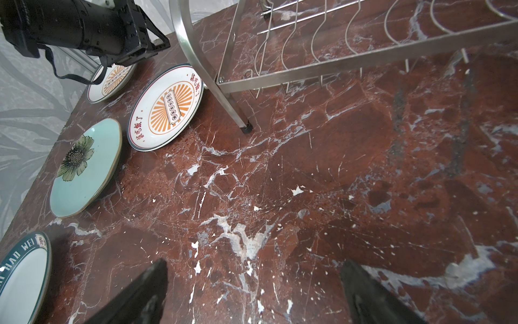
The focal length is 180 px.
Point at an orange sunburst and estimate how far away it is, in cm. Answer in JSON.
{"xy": [160, 126], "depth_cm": 33.7}
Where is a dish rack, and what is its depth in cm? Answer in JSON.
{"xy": [258, 79], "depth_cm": 16.7}
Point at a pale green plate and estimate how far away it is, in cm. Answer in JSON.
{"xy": [87, 168], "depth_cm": 38.4}
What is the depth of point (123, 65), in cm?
31.4
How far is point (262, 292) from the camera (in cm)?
17.8
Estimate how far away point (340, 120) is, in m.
0.21
